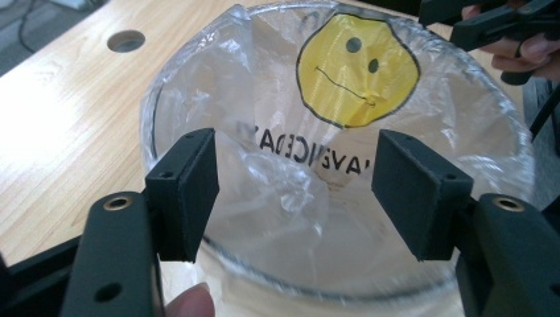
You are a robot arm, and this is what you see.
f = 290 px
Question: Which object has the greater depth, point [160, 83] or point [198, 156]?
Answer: Point [160, 83].

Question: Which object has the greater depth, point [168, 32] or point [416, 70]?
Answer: Point [168, 32].

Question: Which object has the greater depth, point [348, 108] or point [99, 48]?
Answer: Point [99, 48].

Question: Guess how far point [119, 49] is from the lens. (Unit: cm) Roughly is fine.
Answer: ~38 centimetres.

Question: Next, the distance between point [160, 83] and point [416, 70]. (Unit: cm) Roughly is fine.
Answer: ~13 centimetres.

